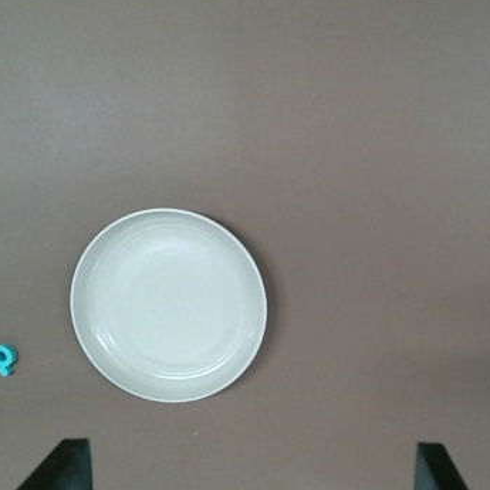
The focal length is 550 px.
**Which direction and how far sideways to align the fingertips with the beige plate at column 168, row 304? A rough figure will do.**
left 5 in

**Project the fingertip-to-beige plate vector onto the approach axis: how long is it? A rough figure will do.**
16 in

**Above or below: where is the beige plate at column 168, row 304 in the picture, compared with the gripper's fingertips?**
above

